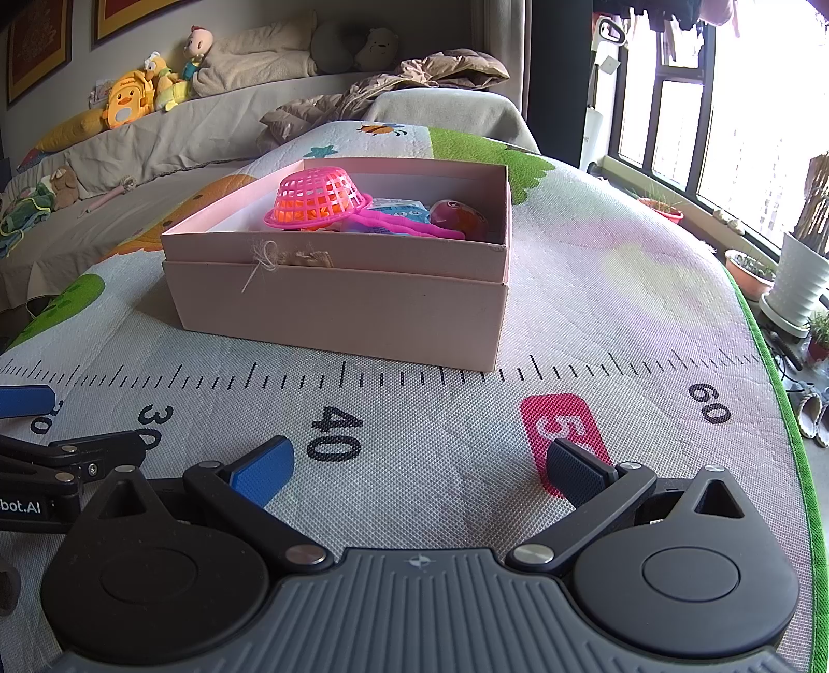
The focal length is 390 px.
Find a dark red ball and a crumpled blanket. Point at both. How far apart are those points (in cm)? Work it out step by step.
Dark red ball: pixel (456, 218), depth ~ 28.0 cm
Crumpled blanket: pixel (393, 83), depth ~ 63.8 cm
Offset in the image plane ~ 43.7 cm
Depth offset = 63.8 - 28.0 = 35.8 cm
Straight-line distance = sqrt(offset in the image plane**2 + depth offset**2) = sqrt(43.7**2 + 35.8**2) = 56.5 cm
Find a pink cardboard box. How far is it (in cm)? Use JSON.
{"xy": [341, 306], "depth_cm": 18.5}
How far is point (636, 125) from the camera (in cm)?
269.3
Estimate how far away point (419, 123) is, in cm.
59.7
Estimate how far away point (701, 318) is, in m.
0.245
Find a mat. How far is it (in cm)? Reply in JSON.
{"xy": [595, 310], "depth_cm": 24.6}
